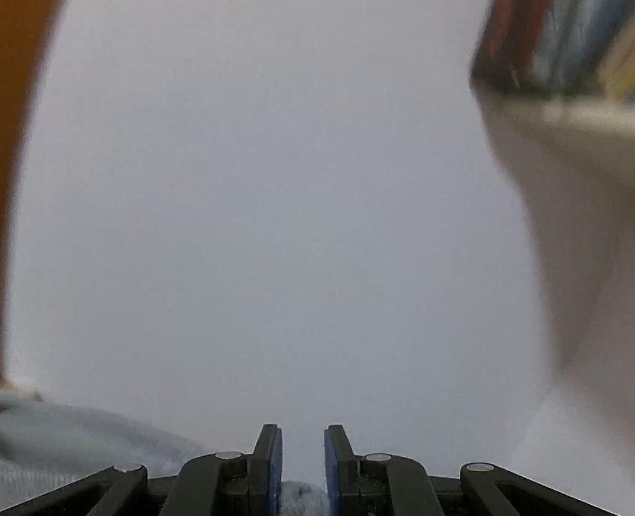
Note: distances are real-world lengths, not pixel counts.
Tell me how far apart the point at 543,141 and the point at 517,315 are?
0.180 meters

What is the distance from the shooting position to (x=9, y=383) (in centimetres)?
31.0

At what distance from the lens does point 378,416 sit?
428 mm

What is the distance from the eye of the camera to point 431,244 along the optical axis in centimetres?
39.3

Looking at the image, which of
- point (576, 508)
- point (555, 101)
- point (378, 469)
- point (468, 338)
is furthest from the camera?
point (468, 338)

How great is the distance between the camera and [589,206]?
0.443 m

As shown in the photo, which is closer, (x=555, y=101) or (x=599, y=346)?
(x=555, y=101)

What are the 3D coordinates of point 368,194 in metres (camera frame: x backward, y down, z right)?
(-0.362, -0.050, 0.040)

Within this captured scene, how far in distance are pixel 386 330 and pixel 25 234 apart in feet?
1.010

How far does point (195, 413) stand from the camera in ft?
1.207

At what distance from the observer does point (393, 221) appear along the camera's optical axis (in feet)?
1.232

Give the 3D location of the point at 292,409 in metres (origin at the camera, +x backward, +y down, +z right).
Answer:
(-0.396, 0.134, -0.022)

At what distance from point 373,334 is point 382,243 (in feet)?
0.267

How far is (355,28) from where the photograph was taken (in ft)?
1.056

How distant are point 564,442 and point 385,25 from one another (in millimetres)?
510

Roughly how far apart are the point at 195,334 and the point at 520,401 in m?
0.386

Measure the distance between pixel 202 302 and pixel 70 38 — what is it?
0.738 ft

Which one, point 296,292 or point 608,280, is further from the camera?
point 608,280

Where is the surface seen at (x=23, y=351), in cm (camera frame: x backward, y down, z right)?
(-30.9, 6.5, -23.3)

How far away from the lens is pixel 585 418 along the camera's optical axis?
0.479 meters

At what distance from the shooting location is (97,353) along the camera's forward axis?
0.329 meters

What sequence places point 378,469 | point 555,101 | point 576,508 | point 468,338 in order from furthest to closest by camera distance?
point 468,338
point 555,101
point 378,469
point 576,508
